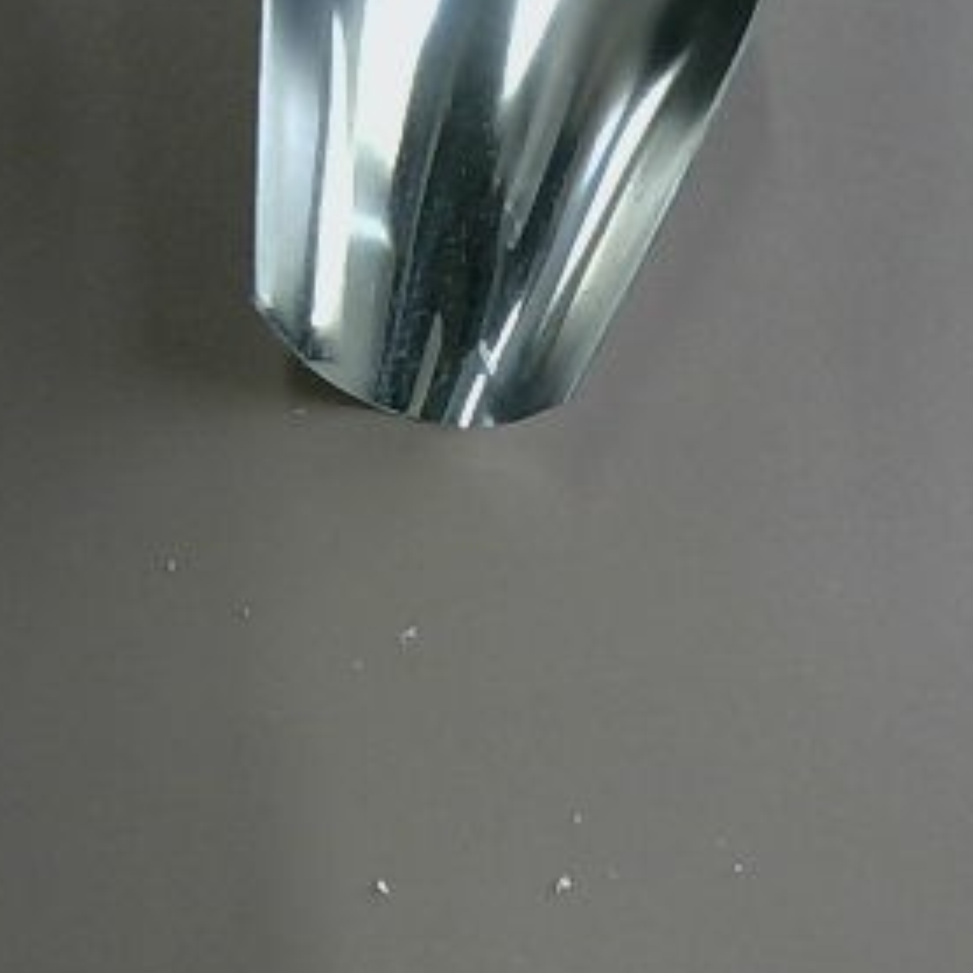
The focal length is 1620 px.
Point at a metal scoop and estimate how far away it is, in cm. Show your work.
Location: (498, 54)
Opposite edges: (262, 54), (734, 72)
Span in pixels = √((734 − 262)² + (72 − 54)²) = 472 px
Real span ≈ 9.3 cm
Distance = focal length × real span ÷ span in pixels = 1620 × 9.3 ÷ 472 = 31.9 cm
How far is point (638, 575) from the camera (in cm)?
35.3
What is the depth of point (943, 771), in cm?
35.7
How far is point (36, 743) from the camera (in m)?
0.348
